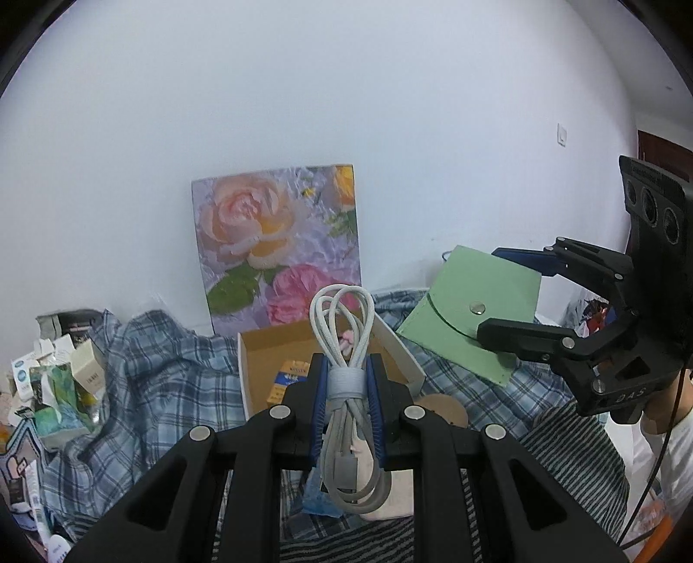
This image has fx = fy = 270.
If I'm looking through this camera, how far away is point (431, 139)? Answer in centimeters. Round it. About 52 centimeters
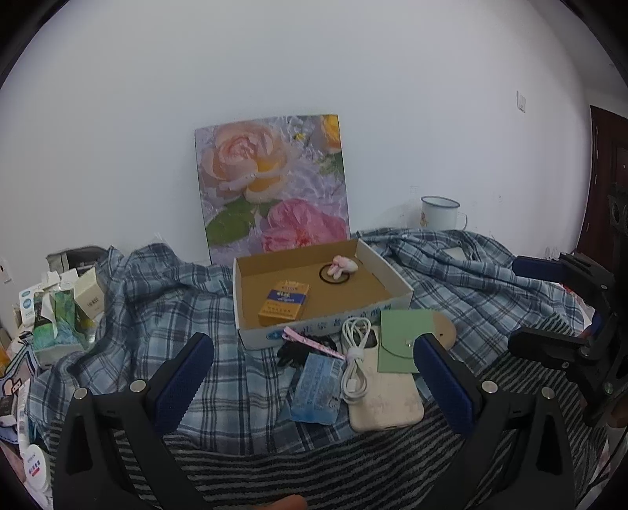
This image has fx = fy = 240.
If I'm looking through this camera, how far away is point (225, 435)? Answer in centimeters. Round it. About 18 centimeters
